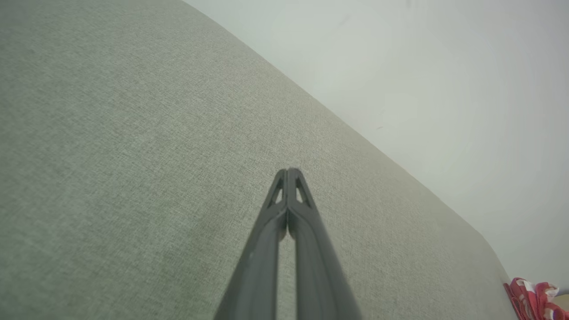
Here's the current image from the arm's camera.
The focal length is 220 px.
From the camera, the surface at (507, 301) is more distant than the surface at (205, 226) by twenty-four centimetres.
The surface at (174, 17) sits thirty-one centimetres from the camera.
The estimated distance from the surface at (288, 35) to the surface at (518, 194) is eighty-eight centimetres.
